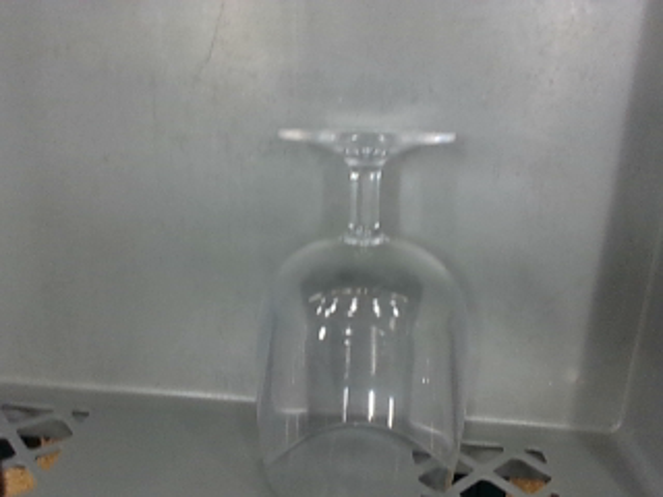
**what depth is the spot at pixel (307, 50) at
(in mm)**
268 mm

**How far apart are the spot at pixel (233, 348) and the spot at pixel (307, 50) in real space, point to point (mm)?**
143 mm

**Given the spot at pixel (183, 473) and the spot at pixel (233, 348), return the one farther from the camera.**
the spot at pixel (233, 348)

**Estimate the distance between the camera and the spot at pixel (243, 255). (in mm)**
294 mm

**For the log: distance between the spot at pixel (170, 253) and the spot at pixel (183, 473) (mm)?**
97 mm

